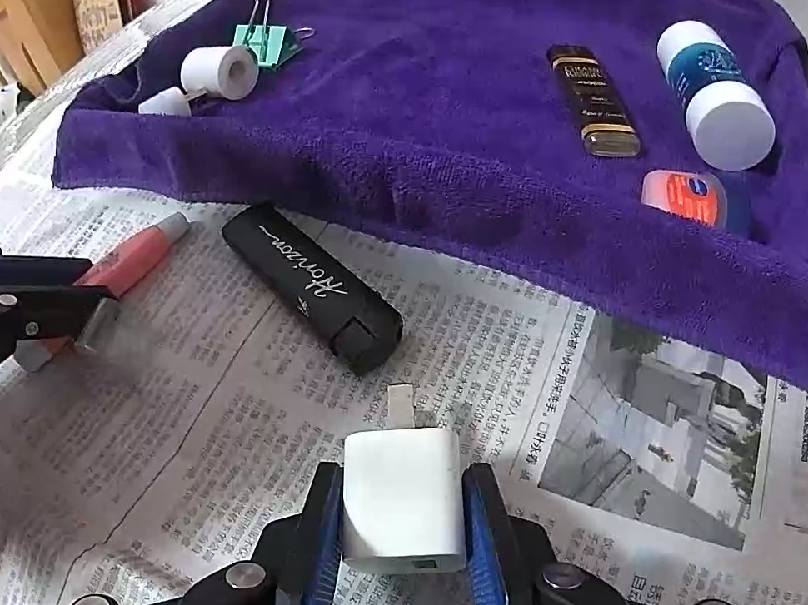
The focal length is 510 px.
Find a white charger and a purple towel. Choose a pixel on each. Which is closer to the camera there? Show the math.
White charger: at (401, 471), depth ≈ 10.7 cm
Purple towel: at (419, 121), depth ≈ 20.0 cm
Depths: 10.7 < 20.0
Closer: white charger
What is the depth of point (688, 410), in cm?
13.0
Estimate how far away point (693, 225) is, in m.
0.115
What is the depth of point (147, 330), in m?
0.167
